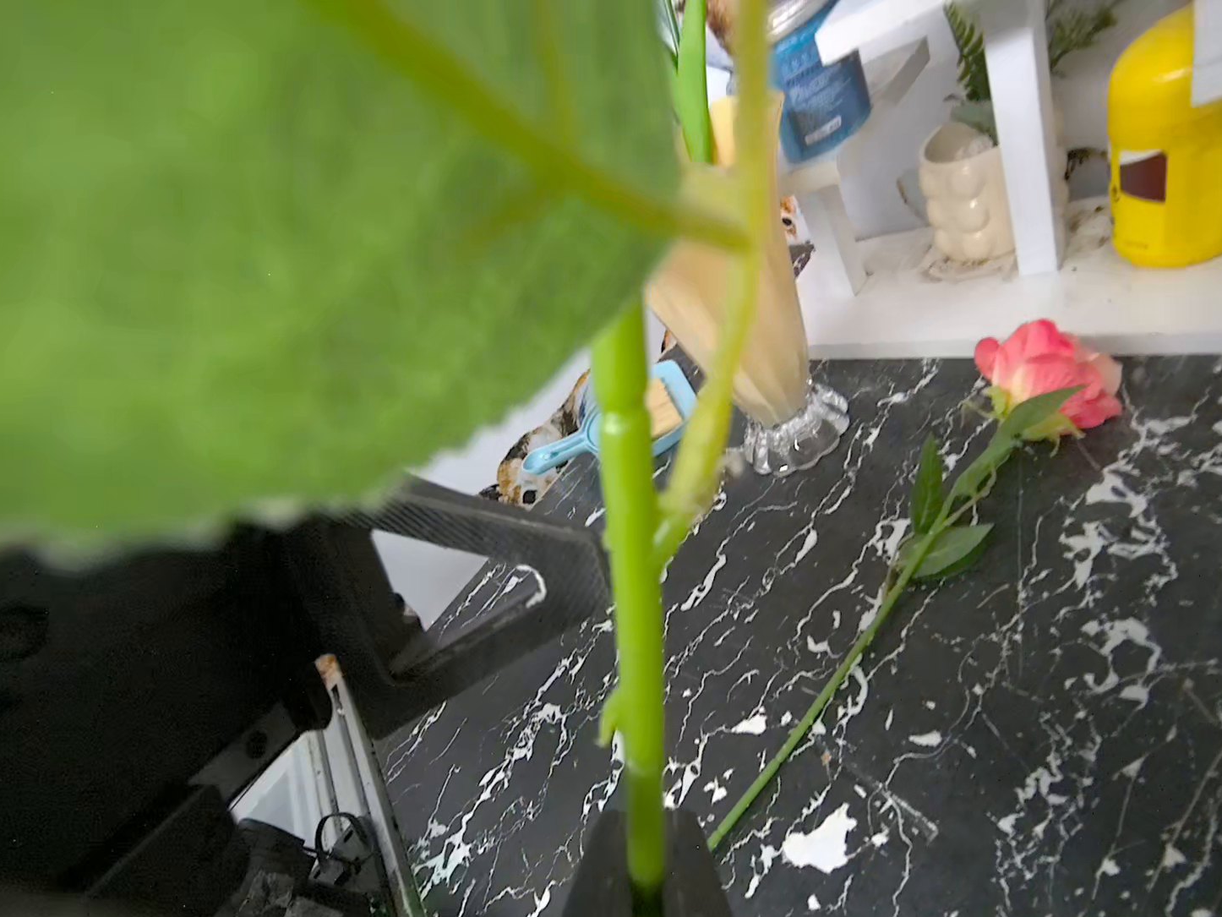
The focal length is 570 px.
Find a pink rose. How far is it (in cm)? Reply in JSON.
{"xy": [1040, 361], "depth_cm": 33.4}
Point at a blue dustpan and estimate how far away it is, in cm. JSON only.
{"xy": [545, 455], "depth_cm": 64.1}
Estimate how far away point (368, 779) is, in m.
0.524
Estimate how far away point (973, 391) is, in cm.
41.8
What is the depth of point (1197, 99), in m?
0.261
